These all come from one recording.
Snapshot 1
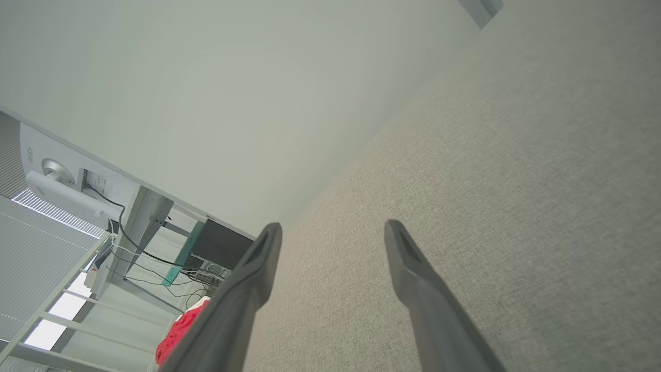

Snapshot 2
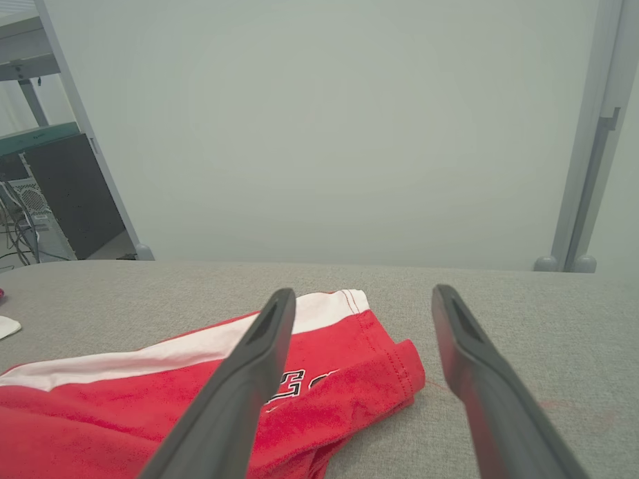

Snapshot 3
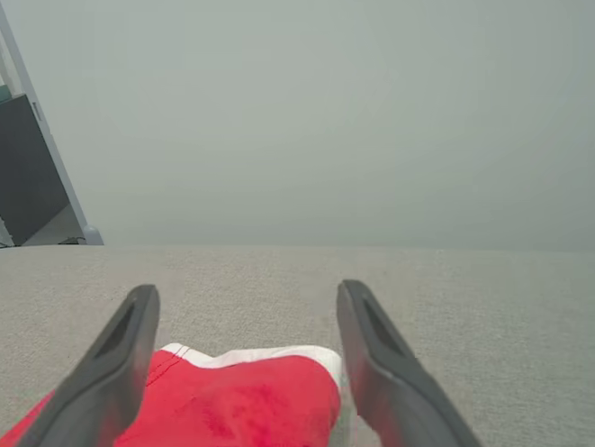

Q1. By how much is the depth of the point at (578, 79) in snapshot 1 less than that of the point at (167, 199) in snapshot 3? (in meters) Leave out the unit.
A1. 0.642

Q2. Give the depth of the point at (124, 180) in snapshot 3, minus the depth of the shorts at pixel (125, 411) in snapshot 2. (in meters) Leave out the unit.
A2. 0.597

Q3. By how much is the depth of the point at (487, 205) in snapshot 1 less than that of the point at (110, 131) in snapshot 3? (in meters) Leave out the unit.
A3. 0.598

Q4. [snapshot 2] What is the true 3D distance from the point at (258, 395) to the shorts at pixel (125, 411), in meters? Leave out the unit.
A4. 0.197

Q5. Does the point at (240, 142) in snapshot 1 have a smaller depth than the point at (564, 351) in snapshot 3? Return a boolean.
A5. false

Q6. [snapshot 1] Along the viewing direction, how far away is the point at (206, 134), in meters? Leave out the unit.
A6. 0.737

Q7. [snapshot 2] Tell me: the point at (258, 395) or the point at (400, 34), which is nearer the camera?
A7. point at (258, 395)

